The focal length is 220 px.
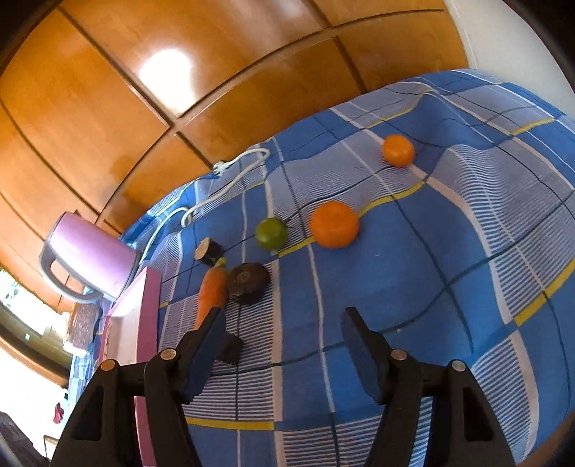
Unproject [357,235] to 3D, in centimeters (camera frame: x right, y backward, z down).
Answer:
(6.4, -18.3, -1.3)

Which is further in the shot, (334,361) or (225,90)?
(225,90)

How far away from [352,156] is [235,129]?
28.9 centimetres

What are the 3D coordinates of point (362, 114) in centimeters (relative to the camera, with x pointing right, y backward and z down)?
(13.4, -30.5, -23.1)

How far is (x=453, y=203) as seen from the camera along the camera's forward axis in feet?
0.399

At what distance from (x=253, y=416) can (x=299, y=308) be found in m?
0.094

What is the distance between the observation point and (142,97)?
1.049 ft

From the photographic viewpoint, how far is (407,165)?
192 millimetres

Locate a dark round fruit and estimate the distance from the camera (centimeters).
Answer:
[248,282], 19.3 centimeters

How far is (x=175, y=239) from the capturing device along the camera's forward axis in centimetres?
36.2

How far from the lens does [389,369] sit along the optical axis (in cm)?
6.4

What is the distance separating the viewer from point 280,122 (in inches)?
16.55

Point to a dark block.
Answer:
[230,348]

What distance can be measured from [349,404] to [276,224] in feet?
0.545

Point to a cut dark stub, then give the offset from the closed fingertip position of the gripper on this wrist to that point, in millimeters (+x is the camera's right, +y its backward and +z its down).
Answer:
(208, 250), offset (-92, -135, -37)

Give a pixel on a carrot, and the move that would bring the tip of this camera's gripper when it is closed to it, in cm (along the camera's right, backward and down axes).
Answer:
(212,295), offset (-7.0, -7.9, 0.8)

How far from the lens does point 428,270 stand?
122mm

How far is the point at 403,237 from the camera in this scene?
0.510 ft

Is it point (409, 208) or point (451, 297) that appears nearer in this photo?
point (451, 297)

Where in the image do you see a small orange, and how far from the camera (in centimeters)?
(398, 150), 18.6 centimeters

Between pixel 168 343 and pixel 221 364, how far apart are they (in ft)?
0.328

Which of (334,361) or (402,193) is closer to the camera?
(334,361)
